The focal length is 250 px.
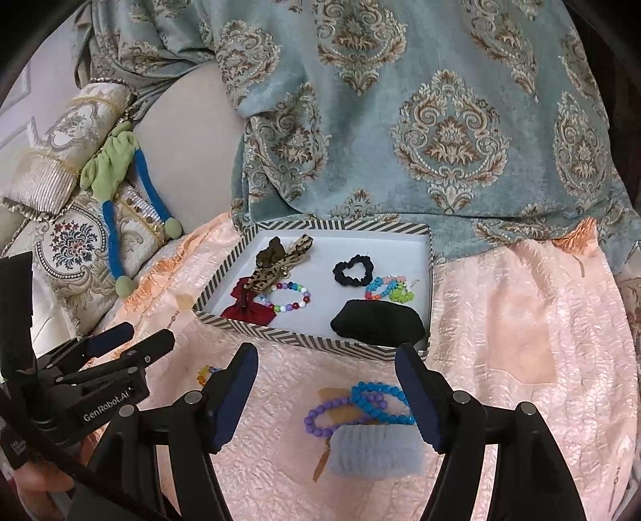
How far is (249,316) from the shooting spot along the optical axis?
33.2cm

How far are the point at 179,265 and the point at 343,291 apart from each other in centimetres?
40.2

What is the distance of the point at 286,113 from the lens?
386 mm

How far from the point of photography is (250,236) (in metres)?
0.46

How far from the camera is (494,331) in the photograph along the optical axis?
24.4 cm

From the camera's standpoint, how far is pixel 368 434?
178 millimetres

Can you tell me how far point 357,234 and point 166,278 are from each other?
42.9cm

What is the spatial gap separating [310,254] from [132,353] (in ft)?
1.08

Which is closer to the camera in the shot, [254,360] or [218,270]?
[254,360]

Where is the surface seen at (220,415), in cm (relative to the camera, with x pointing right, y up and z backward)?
(-3.4, -4.4, -6.9)

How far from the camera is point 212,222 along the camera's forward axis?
2.104 feet

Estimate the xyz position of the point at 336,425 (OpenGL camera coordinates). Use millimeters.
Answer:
(14, -141, -219)

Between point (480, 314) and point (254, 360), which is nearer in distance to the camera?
point (254, 360)

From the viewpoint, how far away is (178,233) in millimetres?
748

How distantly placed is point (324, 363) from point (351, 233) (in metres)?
0.24

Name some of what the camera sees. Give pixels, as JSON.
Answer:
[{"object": "blue bead bracelet", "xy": [381, 403]}, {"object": "purple bracelet", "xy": [325, 421]}, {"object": "pale blue knitted band", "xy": [375, 451]}]

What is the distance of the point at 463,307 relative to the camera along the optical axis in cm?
27.7

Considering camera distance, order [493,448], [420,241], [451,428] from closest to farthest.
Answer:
1. [451,428]
2. [493,448]
3. [420,241]
